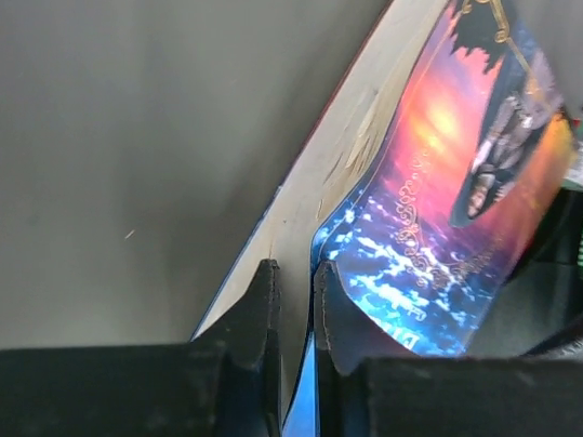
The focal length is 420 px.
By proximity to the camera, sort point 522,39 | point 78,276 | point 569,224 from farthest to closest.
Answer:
point 569,224 > point 522,39 > point 78,276

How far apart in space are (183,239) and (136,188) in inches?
0.97

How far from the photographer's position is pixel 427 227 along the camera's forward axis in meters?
0.175

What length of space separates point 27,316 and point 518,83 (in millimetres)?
212

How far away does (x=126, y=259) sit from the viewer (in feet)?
0.456

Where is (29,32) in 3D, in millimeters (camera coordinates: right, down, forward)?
(-67, -47, 107)

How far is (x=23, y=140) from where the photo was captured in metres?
0.113

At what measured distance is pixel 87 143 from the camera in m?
0.122

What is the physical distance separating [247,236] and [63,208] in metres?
0.064

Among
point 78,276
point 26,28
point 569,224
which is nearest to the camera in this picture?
point 26,28

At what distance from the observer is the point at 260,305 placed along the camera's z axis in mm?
101

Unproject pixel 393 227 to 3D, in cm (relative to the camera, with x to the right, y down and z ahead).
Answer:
(3.9, 0.4, 16.1)

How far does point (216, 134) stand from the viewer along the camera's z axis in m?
0.143

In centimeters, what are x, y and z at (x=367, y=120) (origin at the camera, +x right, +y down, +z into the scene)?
(2.6, -3.4, 14.6)

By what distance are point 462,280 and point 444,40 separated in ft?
0.354

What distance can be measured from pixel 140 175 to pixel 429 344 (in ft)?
0.470

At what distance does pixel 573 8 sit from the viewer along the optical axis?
0.235m

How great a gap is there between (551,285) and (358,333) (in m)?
0.203

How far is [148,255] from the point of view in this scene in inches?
5.63

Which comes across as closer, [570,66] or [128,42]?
[128,42]

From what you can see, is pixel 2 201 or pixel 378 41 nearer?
pixel 2 201

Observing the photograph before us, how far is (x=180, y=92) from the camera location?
13.2 centimetres

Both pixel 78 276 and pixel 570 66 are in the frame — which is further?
pixel 570 66
